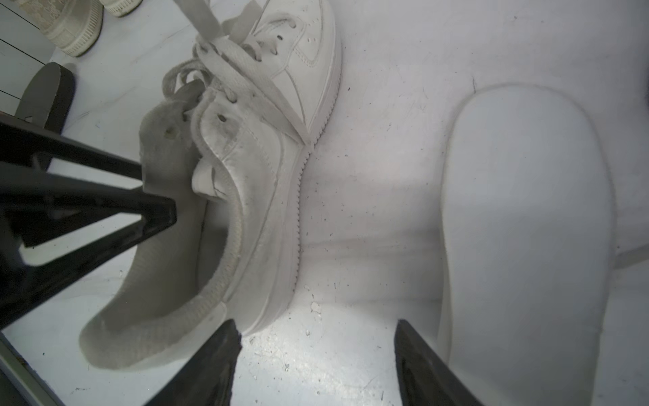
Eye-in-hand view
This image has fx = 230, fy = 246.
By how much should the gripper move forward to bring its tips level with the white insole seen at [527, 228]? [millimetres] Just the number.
61
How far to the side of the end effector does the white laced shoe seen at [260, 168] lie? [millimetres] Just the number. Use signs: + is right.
-33
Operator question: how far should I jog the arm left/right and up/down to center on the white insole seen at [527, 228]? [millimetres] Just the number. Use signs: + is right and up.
[134, 10]
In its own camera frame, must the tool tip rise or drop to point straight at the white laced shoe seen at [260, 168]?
up
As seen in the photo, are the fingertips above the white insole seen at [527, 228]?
no
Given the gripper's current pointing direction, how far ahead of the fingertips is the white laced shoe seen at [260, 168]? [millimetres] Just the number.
60
